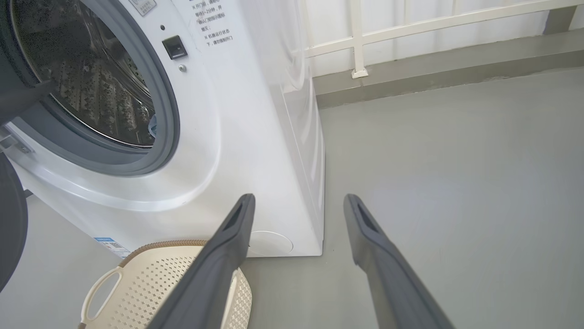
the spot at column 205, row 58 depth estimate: 9.4 inches
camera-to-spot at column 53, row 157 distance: 16.0 inches
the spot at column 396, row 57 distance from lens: 41.9 inches
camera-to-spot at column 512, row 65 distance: 34.0 inches
